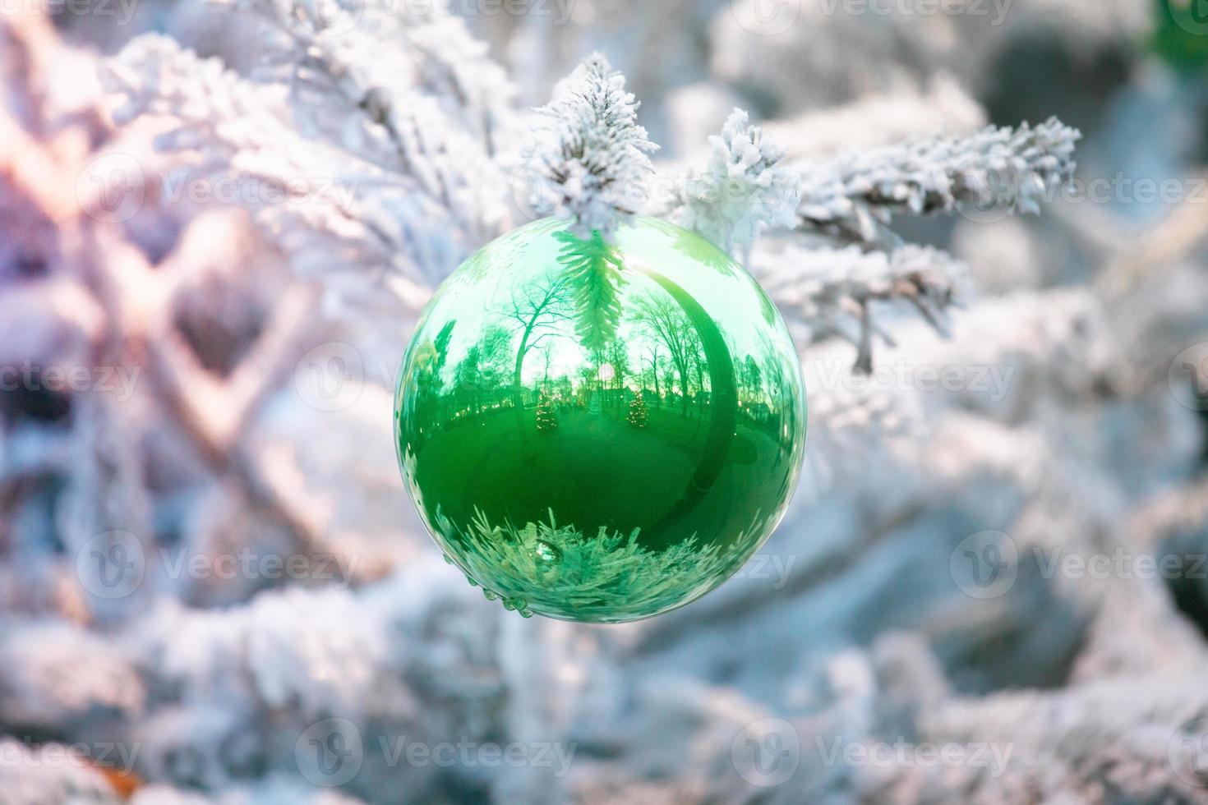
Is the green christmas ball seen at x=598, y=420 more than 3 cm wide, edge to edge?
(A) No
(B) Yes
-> B
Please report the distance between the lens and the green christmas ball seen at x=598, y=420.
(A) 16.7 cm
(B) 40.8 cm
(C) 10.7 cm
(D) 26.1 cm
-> D
